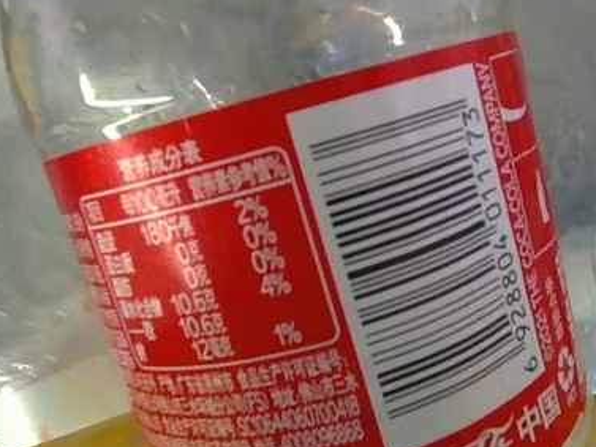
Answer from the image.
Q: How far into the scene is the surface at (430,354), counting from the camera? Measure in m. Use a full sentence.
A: From where the picture was taken, the surface at (430,354) is about 0.064 meters away.
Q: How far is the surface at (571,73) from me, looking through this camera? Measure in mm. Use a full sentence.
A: Seen from the camera, the surface at (571,73) lies at a depth of 345 millimeters.
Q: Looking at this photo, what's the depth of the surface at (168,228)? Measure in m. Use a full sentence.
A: The surface at (168,228) sits 0.065 meters from the camera.
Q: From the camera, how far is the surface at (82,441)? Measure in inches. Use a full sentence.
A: The distance between the lens and the surface at (82,441) is 3.3 inches.
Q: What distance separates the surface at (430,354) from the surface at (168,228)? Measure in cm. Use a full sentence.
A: The surface at (168,228) lies at a distance from the surface at (430,354) of about 3.0 centimeters.
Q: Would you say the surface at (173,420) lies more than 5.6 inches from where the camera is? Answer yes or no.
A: no
